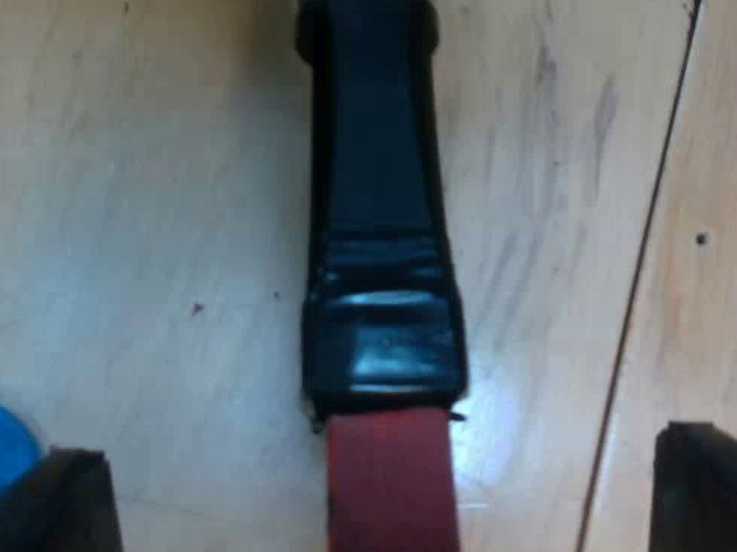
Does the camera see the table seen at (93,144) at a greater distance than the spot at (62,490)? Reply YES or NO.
YES

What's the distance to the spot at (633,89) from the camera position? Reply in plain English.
The spot at (633,89) appears at a camera distance of 29.5 cm.

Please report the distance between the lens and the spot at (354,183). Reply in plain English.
From the look of it, the spot at (354,183) is 15.2 cm from the camera.

